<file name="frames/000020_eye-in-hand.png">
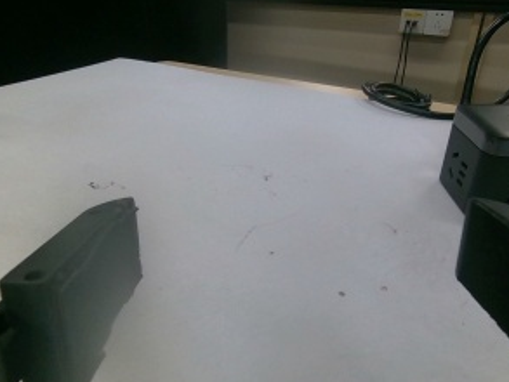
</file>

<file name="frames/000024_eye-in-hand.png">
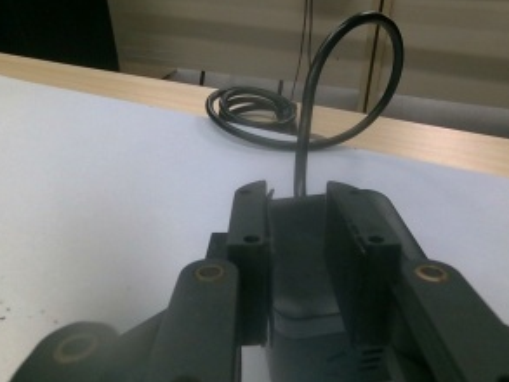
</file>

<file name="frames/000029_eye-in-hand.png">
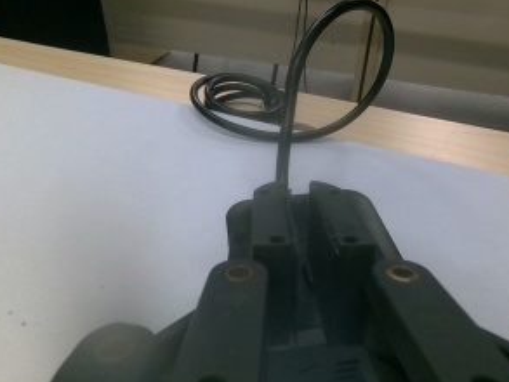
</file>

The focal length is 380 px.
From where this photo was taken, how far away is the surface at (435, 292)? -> 63 mm
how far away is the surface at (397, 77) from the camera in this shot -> 1305 mm
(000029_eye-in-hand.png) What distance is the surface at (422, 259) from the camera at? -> 201 mm
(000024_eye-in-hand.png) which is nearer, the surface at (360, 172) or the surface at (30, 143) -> the surface at (360, 172)
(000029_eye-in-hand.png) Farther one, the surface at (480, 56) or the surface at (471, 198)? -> the surface at (480, 56)
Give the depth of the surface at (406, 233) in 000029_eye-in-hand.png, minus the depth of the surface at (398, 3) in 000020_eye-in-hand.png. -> -1095 mm
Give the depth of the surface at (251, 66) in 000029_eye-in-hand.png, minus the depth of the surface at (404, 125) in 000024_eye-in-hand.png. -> 1123 mm
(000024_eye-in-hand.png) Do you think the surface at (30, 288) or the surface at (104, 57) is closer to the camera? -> the surface at (30, 288)
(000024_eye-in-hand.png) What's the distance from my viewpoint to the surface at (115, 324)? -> 181 mm
